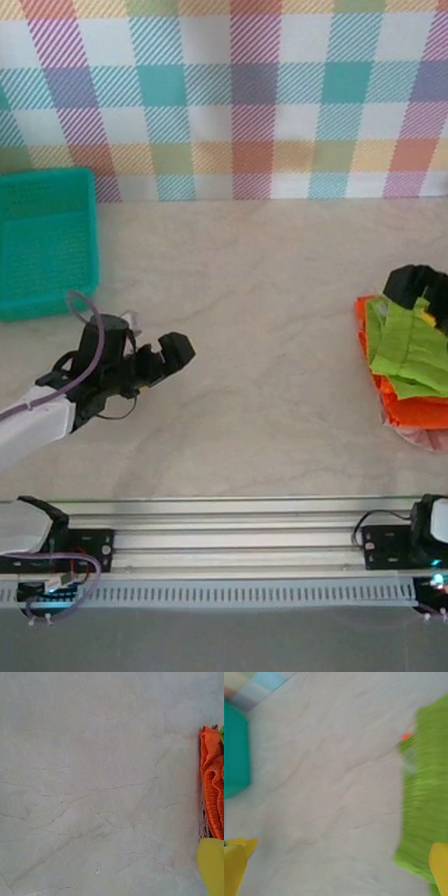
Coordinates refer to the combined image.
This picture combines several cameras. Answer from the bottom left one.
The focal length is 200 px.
what's the forward distance to the orange shorts seen at column 215, row 793 from the fingertips along the tool axis
(Unit: mm) No need to be exact. Digits only.
264
How far is the orange shorts seen at column 215, row 793 displaced sideways from the gripper fingers (mm)? No need to be exact.
right 236
